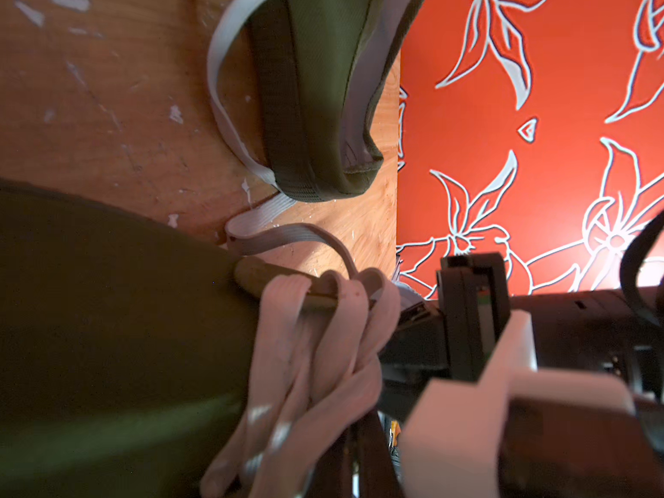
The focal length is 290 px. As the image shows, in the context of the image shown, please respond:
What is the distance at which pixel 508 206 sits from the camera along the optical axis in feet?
1.99

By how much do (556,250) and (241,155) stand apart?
2.290 ft

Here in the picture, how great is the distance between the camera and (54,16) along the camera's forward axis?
0.09 m

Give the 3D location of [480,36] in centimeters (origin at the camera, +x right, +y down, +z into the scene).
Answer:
(28.6, -38.3, 52.9)

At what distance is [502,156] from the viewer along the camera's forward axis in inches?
22.81

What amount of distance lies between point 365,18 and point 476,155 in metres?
0.56

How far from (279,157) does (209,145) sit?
0.04m

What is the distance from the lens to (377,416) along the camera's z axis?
8.1 centimetres

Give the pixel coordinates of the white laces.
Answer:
(317, 342)

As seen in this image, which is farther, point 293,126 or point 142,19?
point 293,126

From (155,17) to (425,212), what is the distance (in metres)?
0.64

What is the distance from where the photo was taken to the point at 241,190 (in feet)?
0.55

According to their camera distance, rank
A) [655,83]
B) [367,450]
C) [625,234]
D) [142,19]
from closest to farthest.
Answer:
[367,450] < [142,19] < [655,83] < [625,234]

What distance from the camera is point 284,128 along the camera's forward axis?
0.533ft

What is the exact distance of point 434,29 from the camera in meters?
0.56

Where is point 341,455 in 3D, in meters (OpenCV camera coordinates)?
(0.003, 0.046, 0.070)

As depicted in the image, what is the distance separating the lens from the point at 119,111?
0.355 ft

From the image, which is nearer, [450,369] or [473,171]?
[450,369]
